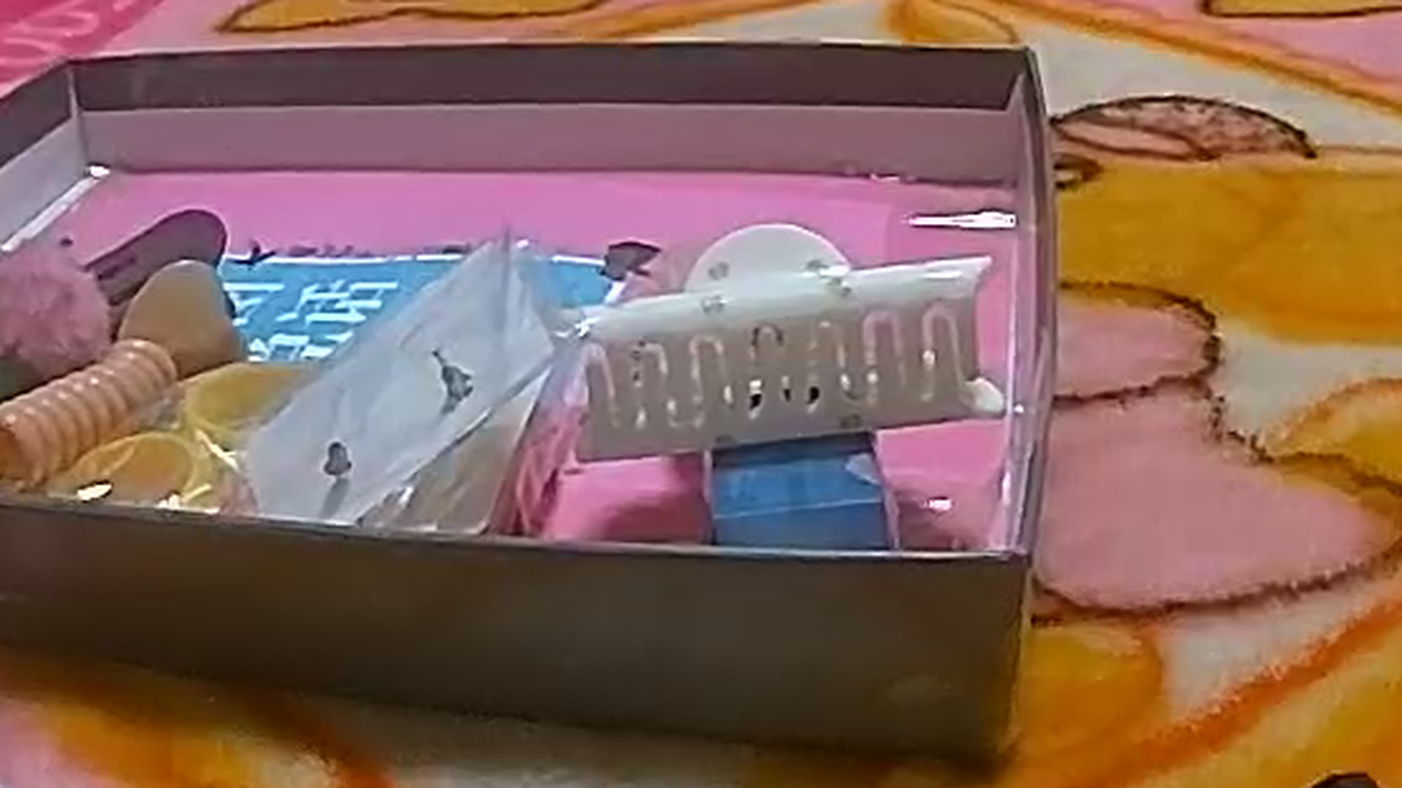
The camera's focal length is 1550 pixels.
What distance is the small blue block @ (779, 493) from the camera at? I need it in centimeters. 25.3 centimeters
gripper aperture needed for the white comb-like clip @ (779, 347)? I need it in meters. 0.065 meters
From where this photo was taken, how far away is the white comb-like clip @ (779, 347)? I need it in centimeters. 25.6 centimeters
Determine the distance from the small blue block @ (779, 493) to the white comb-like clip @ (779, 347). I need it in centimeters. 2.4 centimeters
